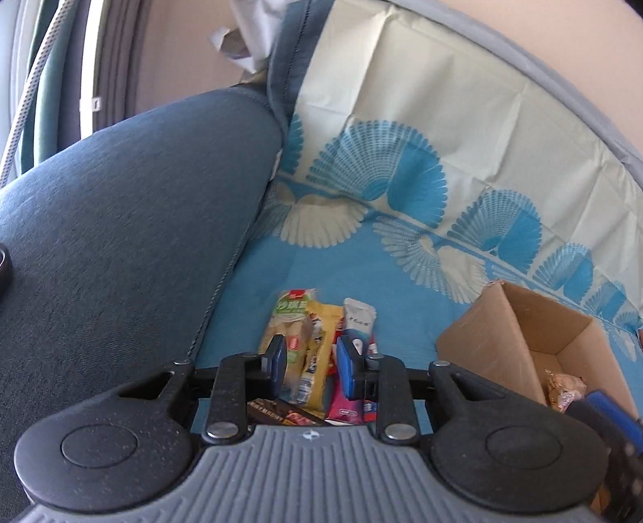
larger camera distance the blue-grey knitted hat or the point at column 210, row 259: no blue-grey knitted hat in this image
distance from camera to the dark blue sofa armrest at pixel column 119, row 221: 147mm
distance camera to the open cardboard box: 288mm
